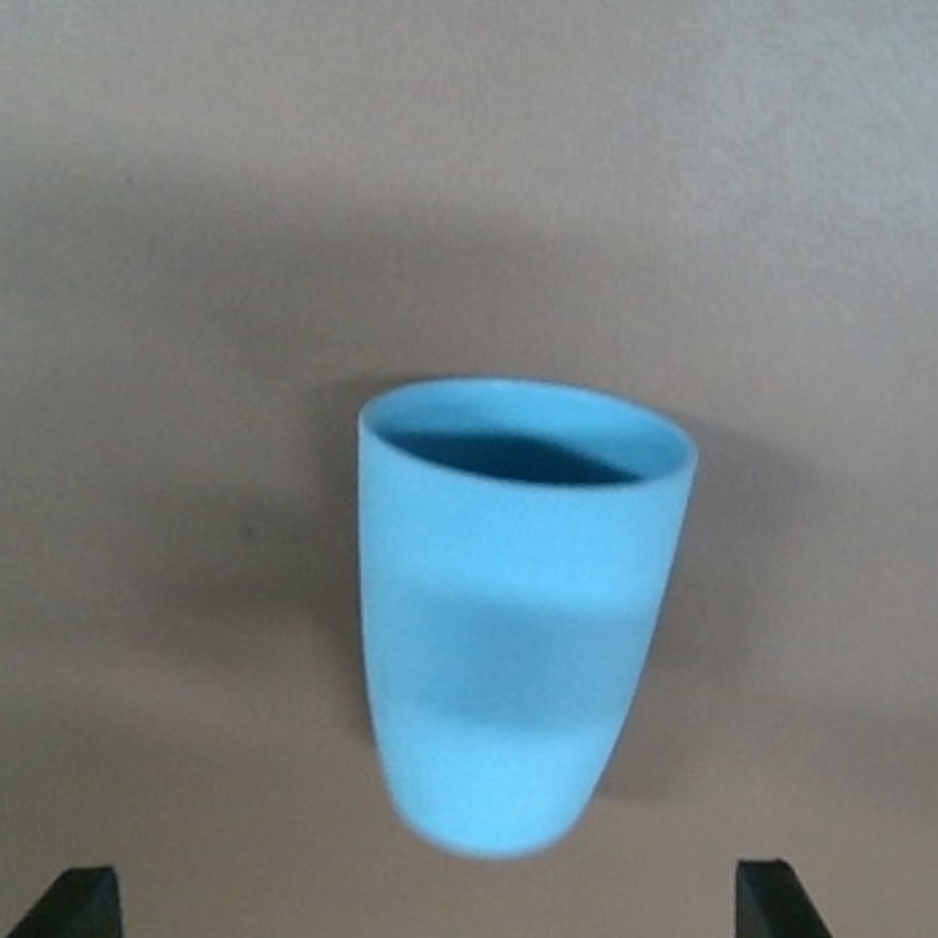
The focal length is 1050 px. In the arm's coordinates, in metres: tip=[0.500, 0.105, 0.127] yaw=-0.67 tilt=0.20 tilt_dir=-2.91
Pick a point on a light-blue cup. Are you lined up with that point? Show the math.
Light-blue cup: at (521, 499)
Where the gripper would land: (482, 705)
Offset right in the picture ≈ 0.009 m
Offset up in the picture ≈ 0.048 m
Picture right, in the arm's axes = (cos(yaw), sin(yaw)) = (cos(-0.67), sin(-0.67)) = (0.784, -0.621)
Picture up, in the arm's axes = (-sin(yaw), cos(yaw)) = (0.621, 0.784)
Move = offset right × picture right + offset up × picture up = 0.009 × (0.784, -0.621) + 0.048 × (0.621, 0.784) = (0.037, 0.032) m
Target = tip + move = (0.500, 0.105) + (0.037, 0.032) = (0.537, 0.137) m
Distance to move = √(0.037² + 0.032²) = 0.049 m
Lined up (within 0.02 m)? 0.049 ≥ 0.02, so no
